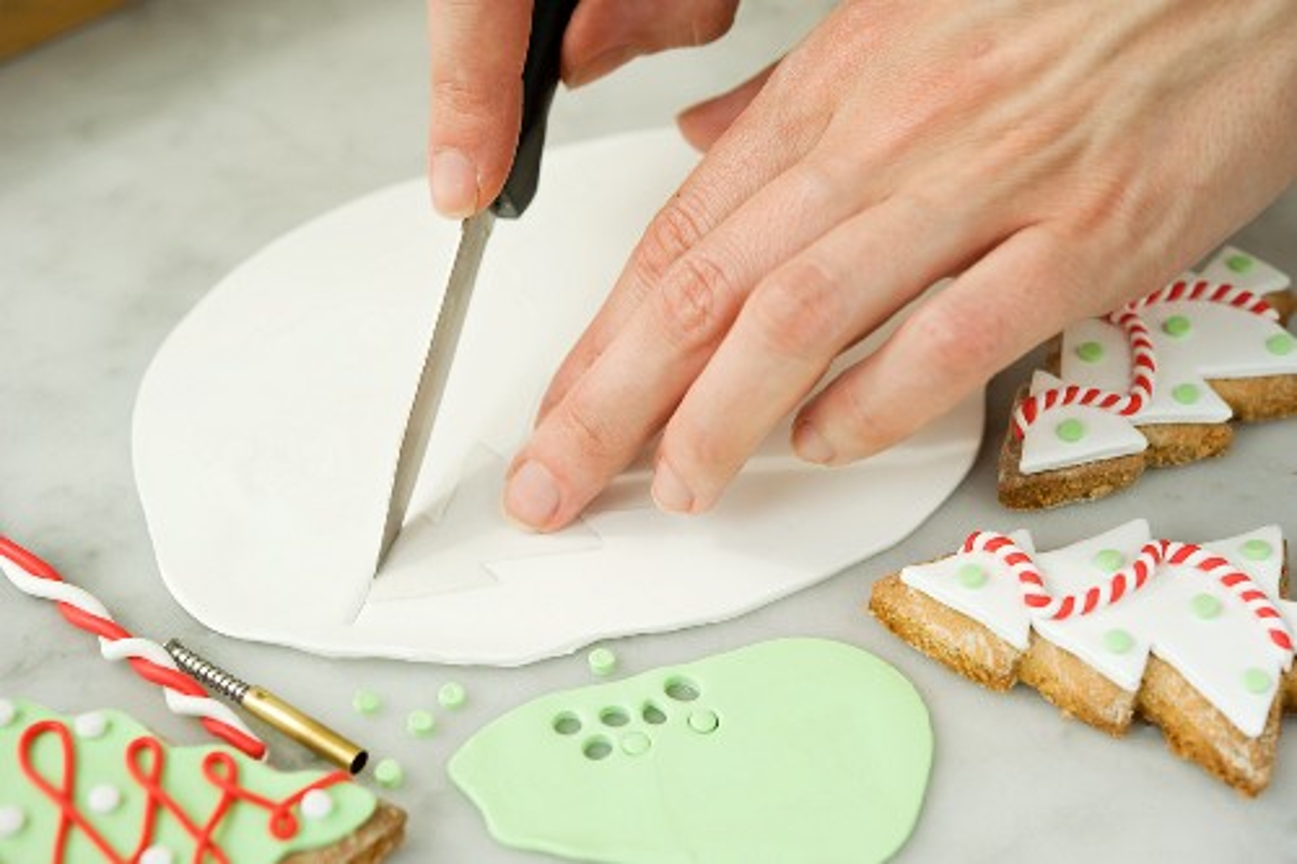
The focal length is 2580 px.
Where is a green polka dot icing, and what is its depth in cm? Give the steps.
Pixel: (714, 764)
Opposite edges: (460, 784), (927, 743)
Size in the image = √((927 - 460)² + (784 - 743)²) = 469 px
Physical size ≈ 8.9 cm
Distance from the camera = focal length × physical size / size in the image = 2580 × 8.9 / 469 = 49.0 cm
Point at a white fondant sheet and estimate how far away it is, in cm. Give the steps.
Pixel: (338, 419)
Opposite edges: (136, 411), (953, 489)
Size in the image = √((953 - 136)² + (489 - 411)²) = 821 px
Physical size ≈ 17.6 cm
Distance from the camera = focal length × physical size / size in the image = 2580 × 17.6 / 821 = 55.3 cm
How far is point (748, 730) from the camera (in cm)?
50.0
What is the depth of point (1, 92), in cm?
67.8
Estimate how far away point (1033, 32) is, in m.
0.526
